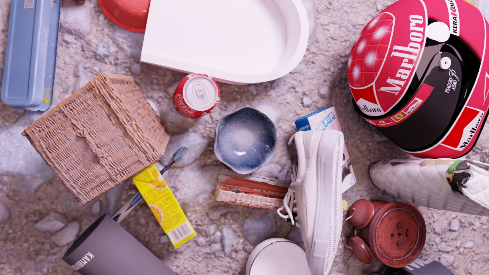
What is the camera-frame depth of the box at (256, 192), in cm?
61.7
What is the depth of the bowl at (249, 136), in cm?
59.5
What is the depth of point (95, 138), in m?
0.42
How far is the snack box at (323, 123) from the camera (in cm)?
63.3
